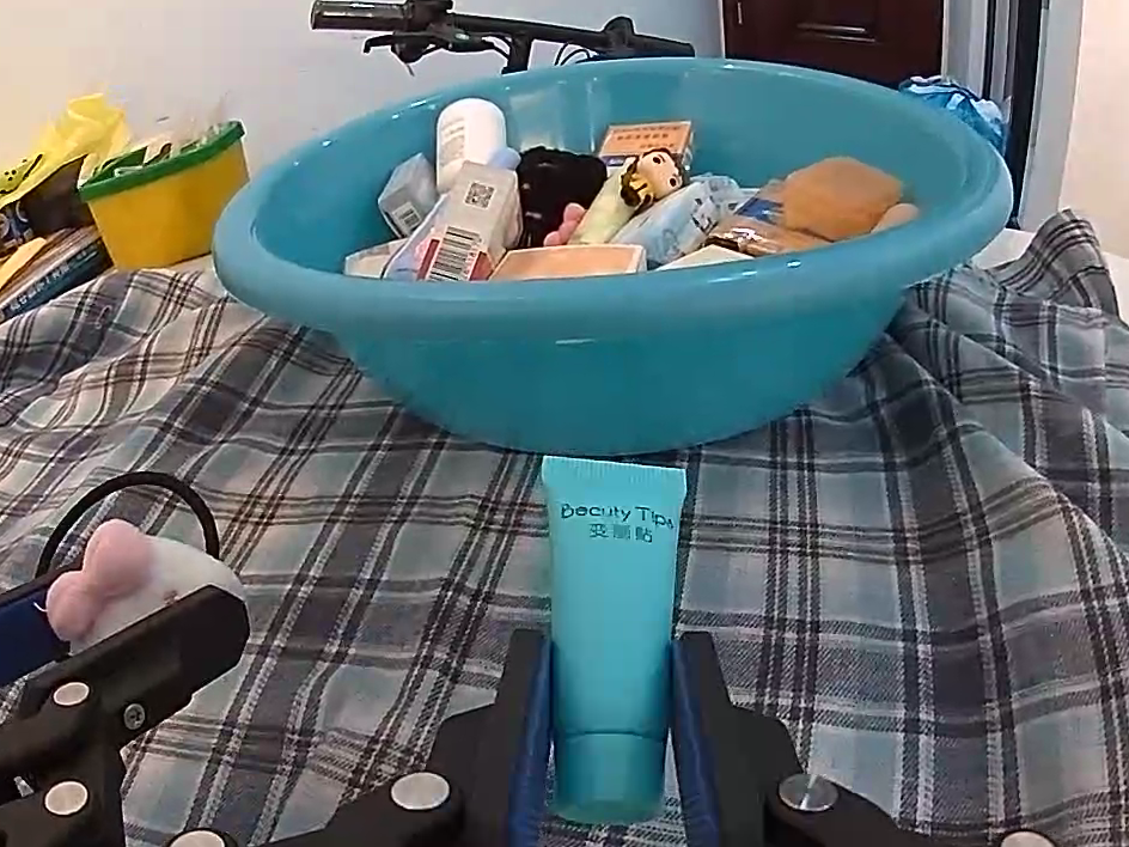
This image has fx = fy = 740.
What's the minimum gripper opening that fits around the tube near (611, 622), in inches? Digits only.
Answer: 0.8
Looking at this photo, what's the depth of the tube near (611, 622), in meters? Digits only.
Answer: 0.118
